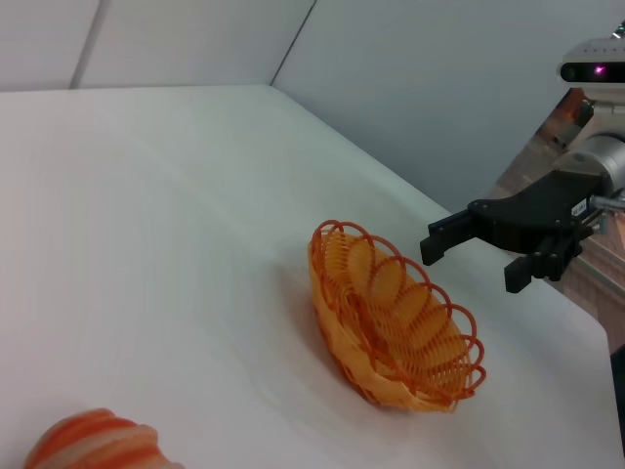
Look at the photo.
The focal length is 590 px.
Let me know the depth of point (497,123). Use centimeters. 85cm
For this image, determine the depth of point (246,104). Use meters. 0.79m
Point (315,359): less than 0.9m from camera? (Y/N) Y
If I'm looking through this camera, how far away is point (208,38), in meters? 0.70m
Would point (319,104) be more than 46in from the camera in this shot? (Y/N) N
